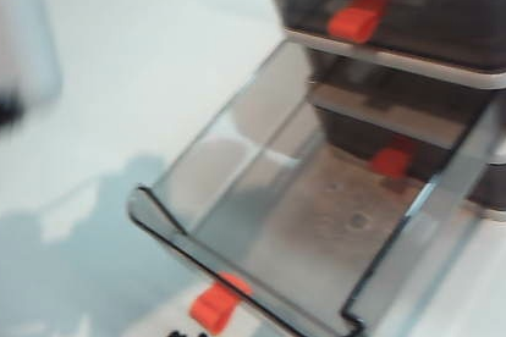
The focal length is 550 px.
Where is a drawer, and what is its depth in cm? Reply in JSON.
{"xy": [267, 203], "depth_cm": 35.6}
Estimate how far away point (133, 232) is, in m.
0.384
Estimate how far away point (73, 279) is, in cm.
37.5
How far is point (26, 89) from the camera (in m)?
0.167
